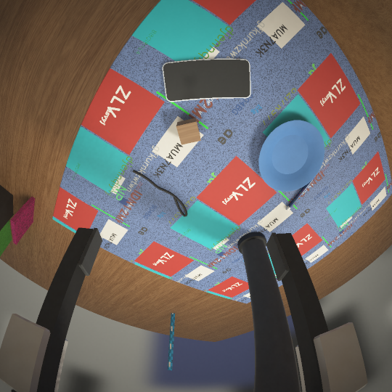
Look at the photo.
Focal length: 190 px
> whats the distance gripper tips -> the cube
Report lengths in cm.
approximately 27 cm
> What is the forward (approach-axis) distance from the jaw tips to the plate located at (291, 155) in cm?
approximately 29 cm
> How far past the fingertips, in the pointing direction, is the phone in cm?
approximately 30 cm
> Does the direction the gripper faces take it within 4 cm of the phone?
no
